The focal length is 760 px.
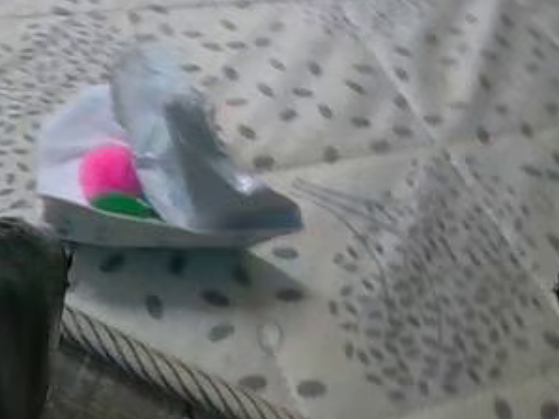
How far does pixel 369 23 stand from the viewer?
349 mm

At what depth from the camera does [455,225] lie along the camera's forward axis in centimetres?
27.5

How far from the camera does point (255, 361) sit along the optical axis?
0.740ft

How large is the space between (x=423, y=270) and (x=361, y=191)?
0.038 metres

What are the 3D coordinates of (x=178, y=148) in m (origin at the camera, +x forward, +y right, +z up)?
(0.209, -0.028, 0.016)

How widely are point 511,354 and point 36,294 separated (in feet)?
0.624

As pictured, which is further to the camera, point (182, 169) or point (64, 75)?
point (64, 75)

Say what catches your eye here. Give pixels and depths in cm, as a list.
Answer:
- small crumpled wrapper [156, 161]: 22.7 cm

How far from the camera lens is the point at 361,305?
0.245m

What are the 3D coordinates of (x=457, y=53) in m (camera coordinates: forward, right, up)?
(0.346, 0.079, 0.070)

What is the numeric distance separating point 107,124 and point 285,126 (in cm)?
6.7

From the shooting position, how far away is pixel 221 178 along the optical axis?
21.1 centimetres

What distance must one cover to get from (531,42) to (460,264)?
0.150m

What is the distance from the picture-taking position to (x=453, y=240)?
0.270m

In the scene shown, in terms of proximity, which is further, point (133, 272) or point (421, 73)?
point (421, 73)

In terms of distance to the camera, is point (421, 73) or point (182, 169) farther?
point (421, 73)

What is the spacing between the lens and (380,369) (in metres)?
0.232

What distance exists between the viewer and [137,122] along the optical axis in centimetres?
23.0
